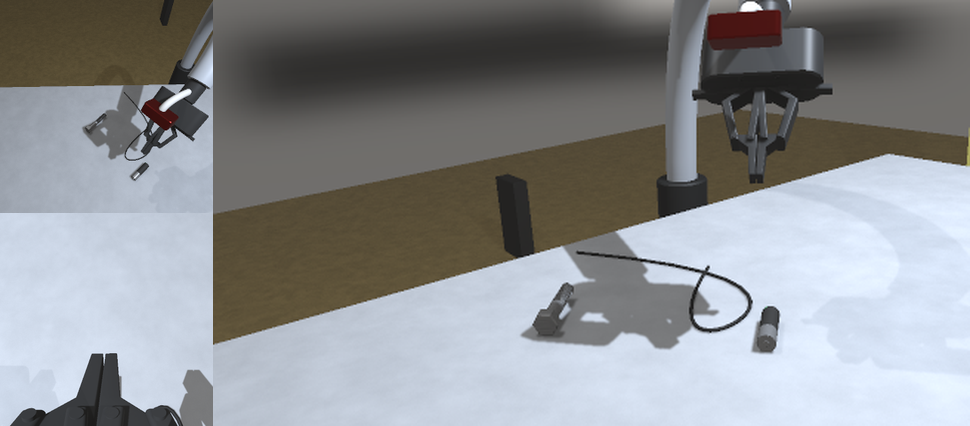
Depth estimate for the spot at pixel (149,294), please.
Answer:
31.4cm.
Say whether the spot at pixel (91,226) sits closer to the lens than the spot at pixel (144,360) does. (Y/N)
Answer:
N.
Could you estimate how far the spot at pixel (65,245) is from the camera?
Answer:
35.4cm.
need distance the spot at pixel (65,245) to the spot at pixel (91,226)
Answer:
5.1cm.
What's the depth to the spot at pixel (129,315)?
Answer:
30.6cm.
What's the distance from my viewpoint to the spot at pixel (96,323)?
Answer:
30.5cm.
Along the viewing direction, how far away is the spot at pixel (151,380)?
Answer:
27.3cm.
